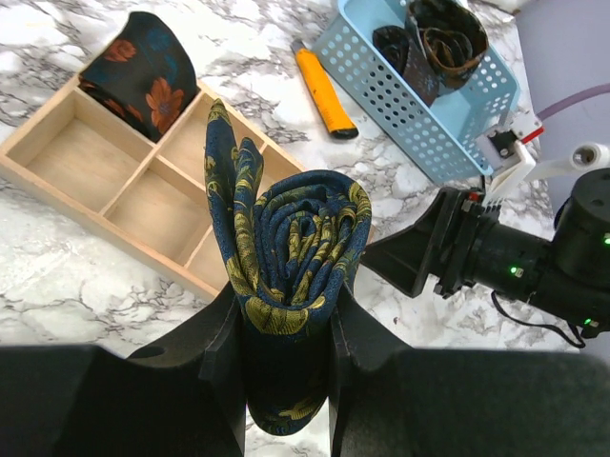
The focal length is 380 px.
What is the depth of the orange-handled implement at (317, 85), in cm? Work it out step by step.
Actual size ≈ 14.0 cm
Edge pixels: (293, 43), (347, 138)
Size in pixels = √((347 - 293)² + (138 - 43)²) = 109 px
Distance = focal length · actual size / size in pixels = 380 · 14.0 / 109 = 48.8 cm
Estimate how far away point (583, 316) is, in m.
0.275
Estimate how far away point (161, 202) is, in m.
0.361
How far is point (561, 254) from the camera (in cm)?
26.2
